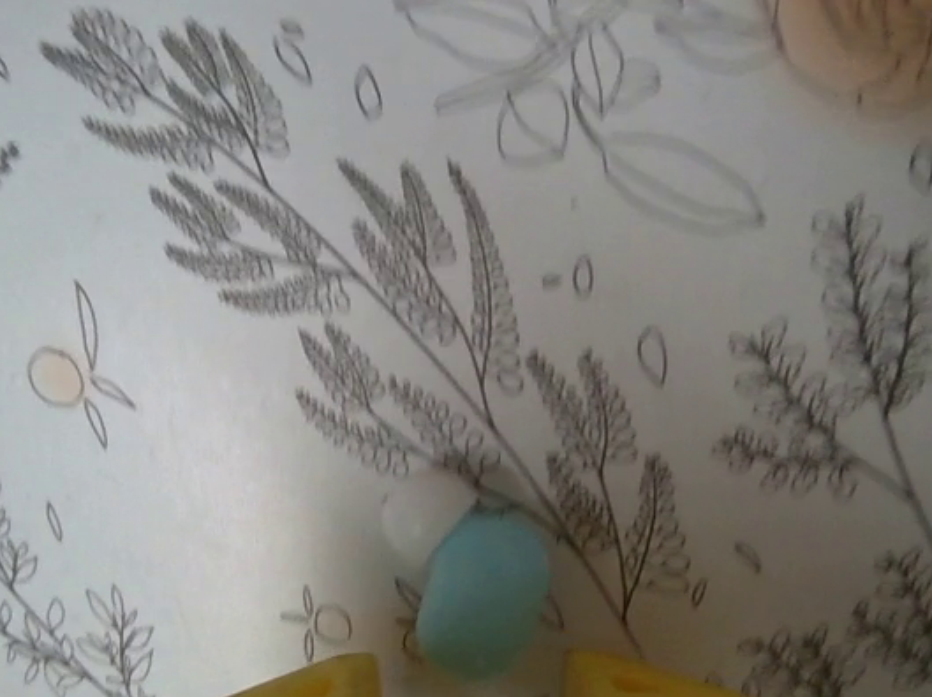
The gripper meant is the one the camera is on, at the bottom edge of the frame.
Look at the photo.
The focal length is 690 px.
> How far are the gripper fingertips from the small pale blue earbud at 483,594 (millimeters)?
18
